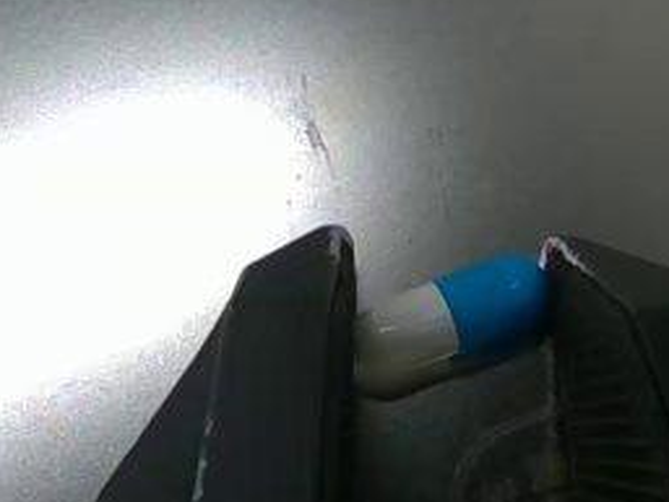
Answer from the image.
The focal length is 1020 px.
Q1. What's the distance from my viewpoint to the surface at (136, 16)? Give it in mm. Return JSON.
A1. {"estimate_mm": 116}

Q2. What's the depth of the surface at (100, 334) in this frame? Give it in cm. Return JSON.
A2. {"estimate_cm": 10.5}

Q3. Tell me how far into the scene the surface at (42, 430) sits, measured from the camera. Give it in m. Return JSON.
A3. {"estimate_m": 0.102}

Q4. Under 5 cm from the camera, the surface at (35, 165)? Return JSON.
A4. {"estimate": false}

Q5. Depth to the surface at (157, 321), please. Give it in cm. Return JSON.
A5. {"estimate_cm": 10.6}

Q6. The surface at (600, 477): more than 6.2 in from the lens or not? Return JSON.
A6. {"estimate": false}

